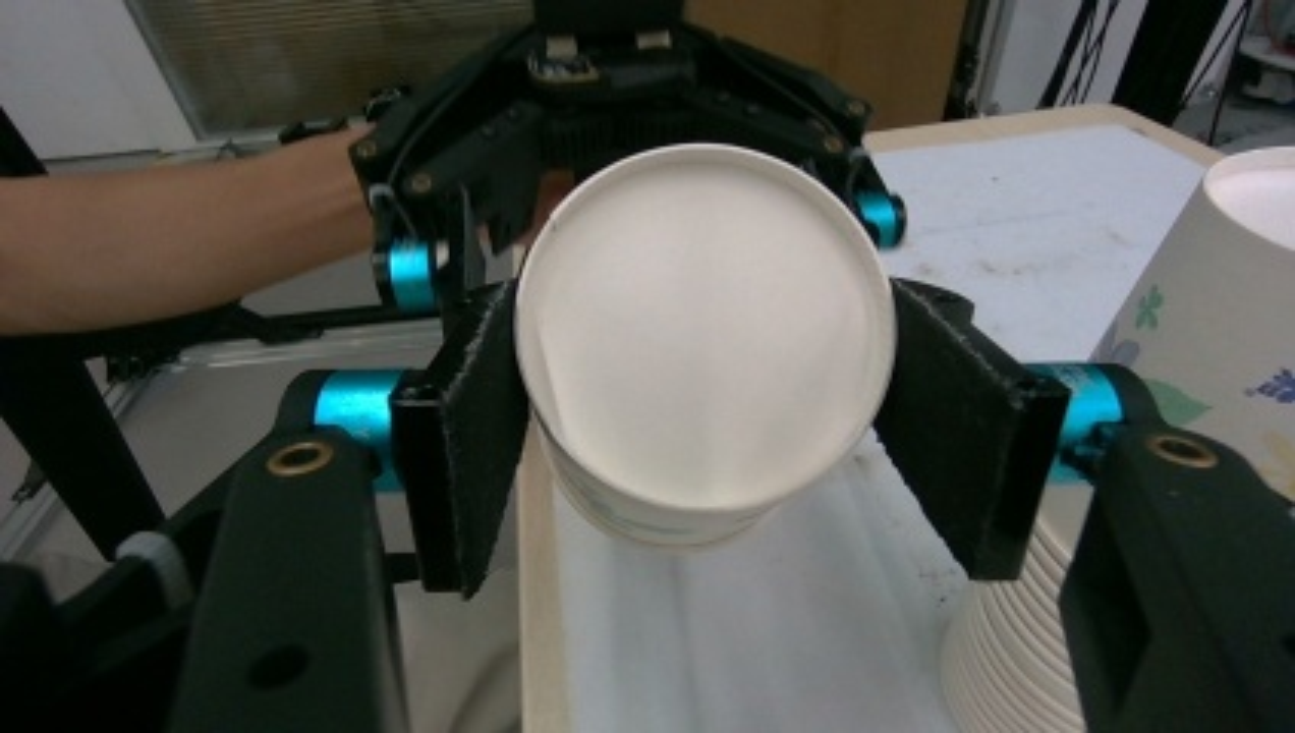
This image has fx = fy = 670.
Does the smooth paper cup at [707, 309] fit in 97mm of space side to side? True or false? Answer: true
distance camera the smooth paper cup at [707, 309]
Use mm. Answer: 98mm
